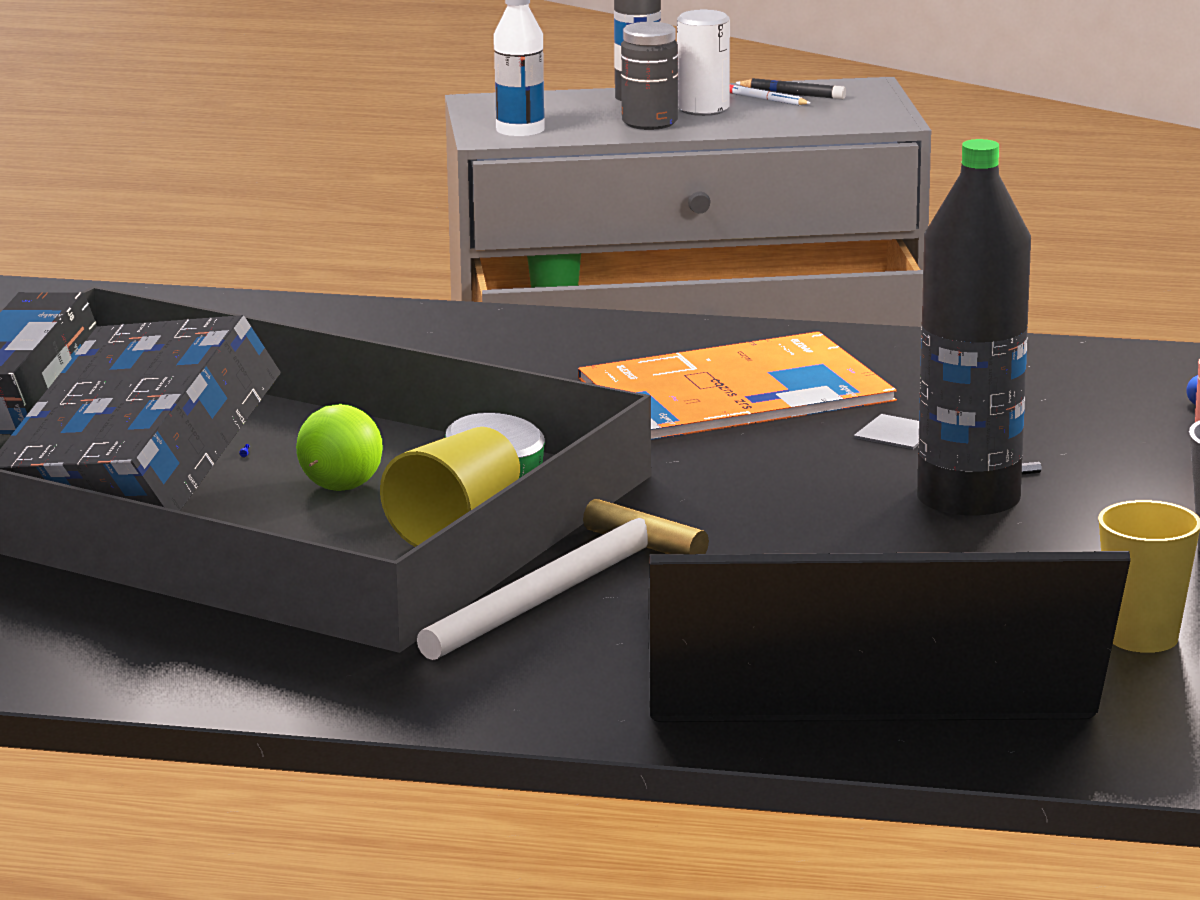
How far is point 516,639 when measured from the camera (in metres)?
2.550

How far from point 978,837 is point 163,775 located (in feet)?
3.165

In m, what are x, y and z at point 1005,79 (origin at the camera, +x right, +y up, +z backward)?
(0.808, 0.739, -6.560)

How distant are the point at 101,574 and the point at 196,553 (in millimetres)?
105

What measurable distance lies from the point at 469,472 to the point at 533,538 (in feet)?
0.249

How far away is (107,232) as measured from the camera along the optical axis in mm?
5800

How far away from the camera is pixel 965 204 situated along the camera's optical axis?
2.683m

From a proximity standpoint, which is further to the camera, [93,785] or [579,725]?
[93,785]

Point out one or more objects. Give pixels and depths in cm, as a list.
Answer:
- tile (891, 431): 293.3 cm

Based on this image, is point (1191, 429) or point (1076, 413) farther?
point (1076, 413)

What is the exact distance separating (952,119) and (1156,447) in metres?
3.550

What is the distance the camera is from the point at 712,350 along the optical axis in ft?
10.191

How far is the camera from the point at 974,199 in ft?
8.795

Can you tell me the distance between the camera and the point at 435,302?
327.0cm

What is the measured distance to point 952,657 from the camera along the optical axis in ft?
7.699

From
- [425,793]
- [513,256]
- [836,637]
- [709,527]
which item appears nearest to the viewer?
[836,637]

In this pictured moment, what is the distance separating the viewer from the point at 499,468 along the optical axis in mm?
2713

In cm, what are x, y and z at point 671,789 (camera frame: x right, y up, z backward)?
(5.1, -24.3, -235.8)
